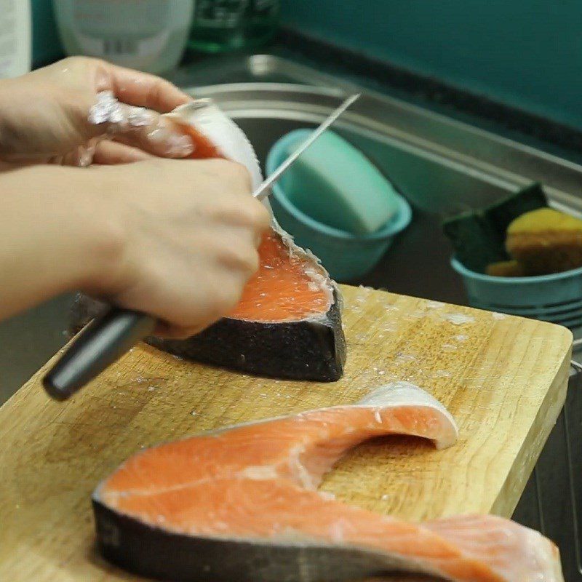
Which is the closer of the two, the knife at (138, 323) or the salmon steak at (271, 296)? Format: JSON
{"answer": "knife"}
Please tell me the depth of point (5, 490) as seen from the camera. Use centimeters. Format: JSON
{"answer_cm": 65.1}
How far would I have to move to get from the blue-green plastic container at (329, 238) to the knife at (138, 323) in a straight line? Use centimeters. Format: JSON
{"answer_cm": 36.7}
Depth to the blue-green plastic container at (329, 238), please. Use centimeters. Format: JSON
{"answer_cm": 95.0}
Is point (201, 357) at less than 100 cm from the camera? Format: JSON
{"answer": true}
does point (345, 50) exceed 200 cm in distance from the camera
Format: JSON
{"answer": false}
